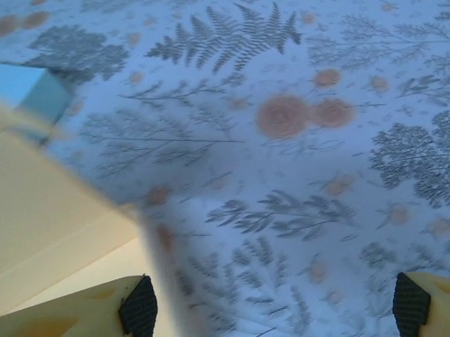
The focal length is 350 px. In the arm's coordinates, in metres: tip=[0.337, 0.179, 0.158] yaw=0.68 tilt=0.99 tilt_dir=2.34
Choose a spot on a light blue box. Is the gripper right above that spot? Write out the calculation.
Light blue box: at (30, 88)
Going straight down, the gripper lands at: (305, 335)
Gap right in the picture ≈ -0.217 m
Gap up in the picture ≈ 0.186 m
Picture right, in the arm's axes = (cos(yaw), sin(yaw)) = (cos(0.68), sin(0.68)) = (0.778, 0.629)
Picture up, in the arm's axes = (-sin(yaw), cos(yaw)) = (-0.629, 0.778)
Move = gap right * picture right + gap up * picture up = -0.217 * (0.778, 0.629) + 0.186 * (-0.629, 0.778) = (-0.286, 0.008) m
New position = tip + move = (0.337, 0.179) + (-0.286, 0.008) = (0.051, 0.187) m
Length of the move = sqrt((-0.286)^2 + 0.008^2) = 0.286 m
Lined up (within 0.02 m)? 0.286 >= 0.02, so no
